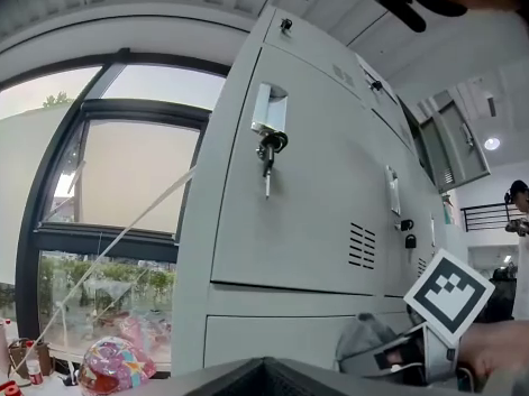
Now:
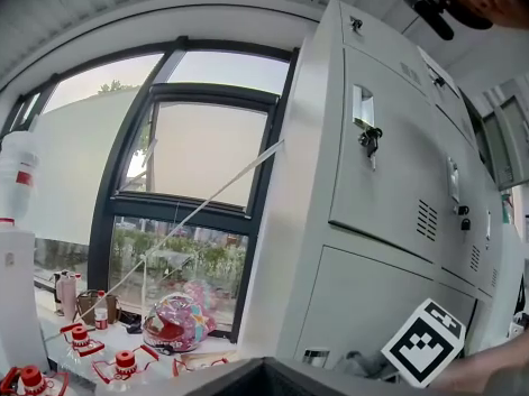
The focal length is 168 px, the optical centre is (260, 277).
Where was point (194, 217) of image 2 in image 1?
[115, 248]
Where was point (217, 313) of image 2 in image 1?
[158, 352]
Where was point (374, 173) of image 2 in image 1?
[279, 198]
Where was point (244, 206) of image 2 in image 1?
[172, 233]
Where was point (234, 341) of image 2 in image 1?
hidden
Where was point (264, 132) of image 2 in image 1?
[194, 151]
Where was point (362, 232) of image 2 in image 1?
[265, 286]
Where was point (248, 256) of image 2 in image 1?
hidden
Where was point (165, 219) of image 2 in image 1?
[88, 252]
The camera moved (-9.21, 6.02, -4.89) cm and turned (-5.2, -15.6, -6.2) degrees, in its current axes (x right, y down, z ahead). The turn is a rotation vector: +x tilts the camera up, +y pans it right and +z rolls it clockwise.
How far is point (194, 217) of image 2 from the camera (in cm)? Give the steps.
In image 1: (115, 248)
Lens distortion: too large to triangulate
Depth by eye: about 84.7 cm
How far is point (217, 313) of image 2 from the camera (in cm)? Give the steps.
In image 1: (158, 352)
Lens distortion: too large to triangulate
Depth by eye: about 108.8 cm
